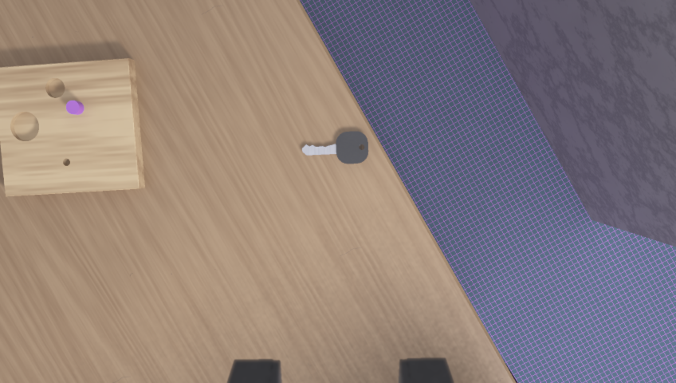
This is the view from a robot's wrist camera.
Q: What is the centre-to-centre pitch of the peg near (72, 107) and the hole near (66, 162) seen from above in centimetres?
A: 4.0
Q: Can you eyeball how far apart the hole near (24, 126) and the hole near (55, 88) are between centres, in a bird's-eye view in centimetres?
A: 3.6
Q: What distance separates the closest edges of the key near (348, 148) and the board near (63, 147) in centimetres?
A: 11.9
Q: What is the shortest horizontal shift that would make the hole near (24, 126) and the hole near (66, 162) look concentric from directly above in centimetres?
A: 4.0
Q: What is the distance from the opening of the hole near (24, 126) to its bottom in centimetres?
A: 0.5
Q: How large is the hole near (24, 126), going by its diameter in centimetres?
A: 2.2
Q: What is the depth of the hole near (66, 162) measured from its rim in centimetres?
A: 0.5
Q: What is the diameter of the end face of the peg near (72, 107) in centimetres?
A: 1.0
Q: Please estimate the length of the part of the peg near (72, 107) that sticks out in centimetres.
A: 0.7
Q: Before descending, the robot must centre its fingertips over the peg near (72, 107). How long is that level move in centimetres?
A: 21.9
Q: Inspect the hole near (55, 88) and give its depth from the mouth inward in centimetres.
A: 0.5
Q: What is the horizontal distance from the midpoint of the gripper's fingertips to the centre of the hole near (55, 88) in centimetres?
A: 24.0
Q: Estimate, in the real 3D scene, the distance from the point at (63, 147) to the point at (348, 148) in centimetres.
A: 20.7
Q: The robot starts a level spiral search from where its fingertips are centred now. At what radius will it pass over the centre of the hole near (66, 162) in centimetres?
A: 21.7
